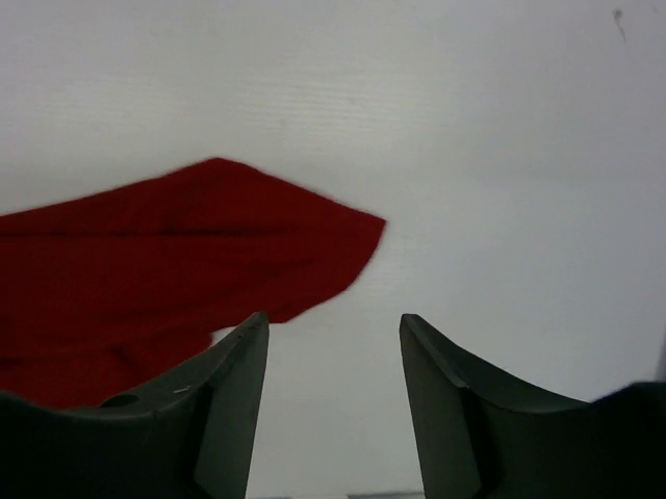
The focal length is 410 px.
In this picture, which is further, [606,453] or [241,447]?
[241,447]

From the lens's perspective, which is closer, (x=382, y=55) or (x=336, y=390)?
(x=382, y=55)

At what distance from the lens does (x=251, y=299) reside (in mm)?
345

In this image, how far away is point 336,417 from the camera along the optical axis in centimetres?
39.0

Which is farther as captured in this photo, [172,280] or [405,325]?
[172,280]

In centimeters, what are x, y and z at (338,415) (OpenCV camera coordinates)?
(0.8, 15.1, 39.0)

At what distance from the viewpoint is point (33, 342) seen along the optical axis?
32.9 centimetres

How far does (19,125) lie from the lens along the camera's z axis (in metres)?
0.308

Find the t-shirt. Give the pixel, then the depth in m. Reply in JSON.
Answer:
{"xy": [157, 261], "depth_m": 0.335}

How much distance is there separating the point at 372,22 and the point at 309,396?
325 mm

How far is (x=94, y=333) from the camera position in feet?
1.105

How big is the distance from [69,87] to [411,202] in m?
0.282

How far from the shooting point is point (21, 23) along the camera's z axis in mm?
292

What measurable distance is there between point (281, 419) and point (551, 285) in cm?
28.5

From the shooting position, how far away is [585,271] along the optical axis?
0.381 meters

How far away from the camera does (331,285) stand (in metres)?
0.354

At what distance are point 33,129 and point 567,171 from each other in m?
0.440

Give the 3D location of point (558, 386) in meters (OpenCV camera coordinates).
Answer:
(0.231, 0.130, 0.408)
